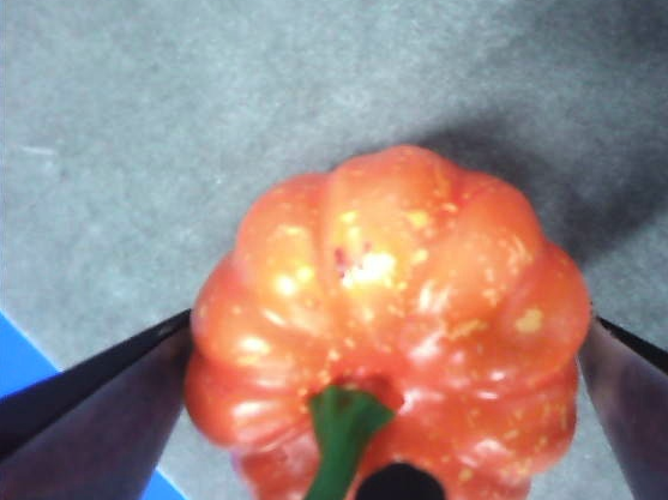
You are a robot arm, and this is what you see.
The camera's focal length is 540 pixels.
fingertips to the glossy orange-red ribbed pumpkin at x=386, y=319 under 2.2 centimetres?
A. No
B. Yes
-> A
